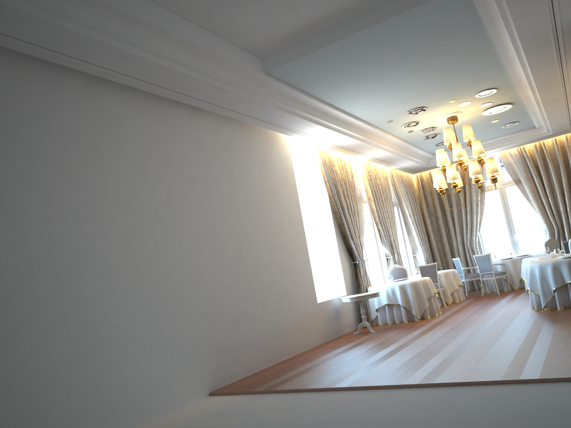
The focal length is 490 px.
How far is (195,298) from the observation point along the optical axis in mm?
6794

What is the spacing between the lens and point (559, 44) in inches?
292

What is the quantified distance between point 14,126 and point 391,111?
23.5 feet

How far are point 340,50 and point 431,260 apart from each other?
1052cm

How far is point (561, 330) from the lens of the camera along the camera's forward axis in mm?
6704

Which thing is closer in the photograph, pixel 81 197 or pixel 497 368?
pixel 497 368

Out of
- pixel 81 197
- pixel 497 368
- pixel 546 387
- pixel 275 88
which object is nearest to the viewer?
pixel 546 387

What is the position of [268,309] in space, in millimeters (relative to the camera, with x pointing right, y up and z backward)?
(-282, -1579, -8212)

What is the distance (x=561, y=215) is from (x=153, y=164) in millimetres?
12490

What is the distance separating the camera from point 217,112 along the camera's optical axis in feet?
25.5

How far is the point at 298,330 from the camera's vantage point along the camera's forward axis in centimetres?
886

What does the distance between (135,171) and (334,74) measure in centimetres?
345

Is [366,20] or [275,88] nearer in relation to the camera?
[366,20]

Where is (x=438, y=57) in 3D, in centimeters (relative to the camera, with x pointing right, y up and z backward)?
(241, 247, -779)

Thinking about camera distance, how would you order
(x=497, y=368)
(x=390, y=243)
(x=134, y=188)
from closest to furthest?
(x=497, y=368) < (x=134, y=188) < (x=390, y=243)

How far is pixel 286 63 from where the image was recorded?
278 inches

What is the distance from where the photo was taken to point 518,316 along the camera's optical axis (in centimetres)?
855

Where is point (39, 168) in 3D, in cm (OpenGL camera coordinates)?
(-260, 48, -523)

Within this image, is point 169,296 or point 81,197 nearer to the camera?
point 81,197

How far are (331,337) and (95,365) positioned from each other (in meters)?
5.47

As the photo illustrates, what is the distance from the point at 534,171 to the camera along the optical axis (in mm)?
14667

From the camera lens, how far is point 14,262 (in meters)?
4.79

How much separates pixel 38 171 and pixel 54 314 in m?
1.51
